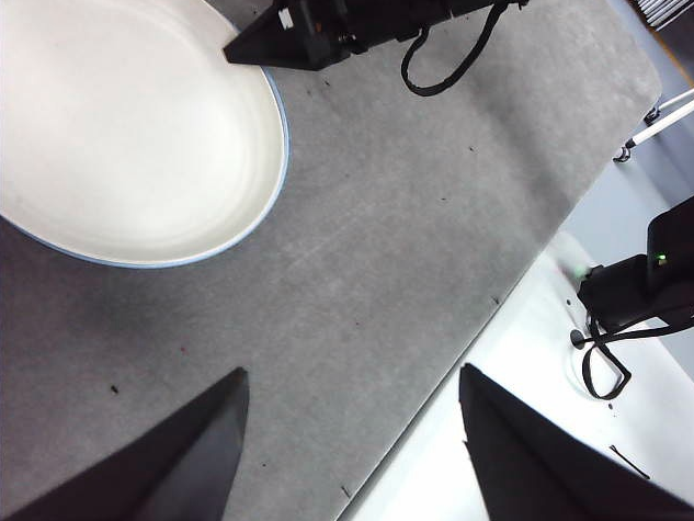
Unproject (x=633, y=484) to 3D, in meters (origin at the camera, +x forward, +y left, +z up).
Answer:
(0.071, -0.041, -0.032)

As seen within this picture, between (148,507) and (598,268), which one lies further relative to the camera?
(598,268)

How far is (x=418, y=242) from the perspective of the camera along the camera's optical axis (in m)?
0.434

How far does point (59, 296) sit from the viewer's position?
285mm

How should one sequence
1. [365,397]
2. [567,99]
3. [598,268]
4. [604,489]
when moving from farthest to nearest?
[567,99], [598,268], [365,397], [604,489]

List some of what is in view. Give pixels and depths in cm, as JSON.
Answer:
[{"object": "white plate", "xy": [116, 116], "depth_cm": 30.9}]

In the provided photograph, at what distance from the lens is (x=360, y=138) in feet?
1.436

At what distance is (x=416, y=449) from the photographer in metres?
0.366

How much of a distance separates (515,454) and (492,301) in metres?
0.384

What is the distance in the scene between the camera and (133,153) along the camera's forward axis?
30.7cm

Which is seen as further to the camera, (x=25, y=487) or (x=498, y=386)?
(x=25, y=487)

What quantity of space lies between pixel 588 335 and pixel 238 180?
0.381m

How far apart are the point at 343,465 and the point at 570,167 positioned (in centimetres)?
44.8

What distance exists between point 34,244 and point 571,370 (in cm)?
44.8

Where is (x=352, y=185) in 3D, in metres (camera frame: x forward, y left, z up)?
(0.417, -0.005, 0.063)

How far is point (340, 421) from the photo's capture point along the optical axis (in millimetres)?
345

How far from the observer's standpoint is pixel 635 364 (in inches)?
20.67

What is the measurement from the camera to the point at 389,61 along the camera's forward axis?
1.617 ft
